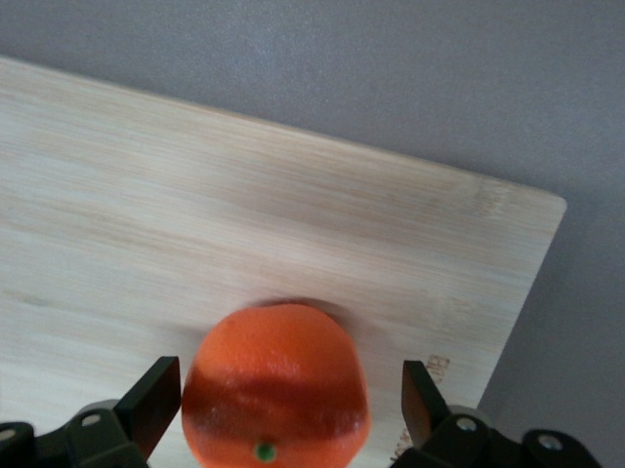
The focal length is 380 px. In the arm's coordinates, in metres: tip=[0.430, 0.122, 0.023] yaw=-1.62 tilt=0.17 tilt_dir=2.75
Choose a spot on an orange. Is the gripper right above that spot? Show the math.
Orange: pixel (273, 362)
Going straight down, the gripper lands at: (291, 381)
Offset right in the picture: about -0.002 m
Offset up in the picture: about 0.026 m
Picture right, in the arm's axes = (cos(yaw), sin(yaw)) = (cos(-1.62), sin(-1.62)) = (-0.049, -0.999)
Picture up, in the arm's axes = (-sin(yaw), cos(yaw)) = (0.999, -0.049)
Move = offset right * picture right + offset up * picture up = -0.002 * (-0.049, -0.999) + 0.026 * (0.999, -0.049) = (0.026, 0.001) m
Target = tip + move = (0.430, 0.122) + (0.026, 0.001) = (0.456, 0.123) m
Length of the move = sqrt(0.026^2 + 0.001^2) = 0.026 m
Lined up (within 0.02 m)? 0.026 >= 0.02, so no
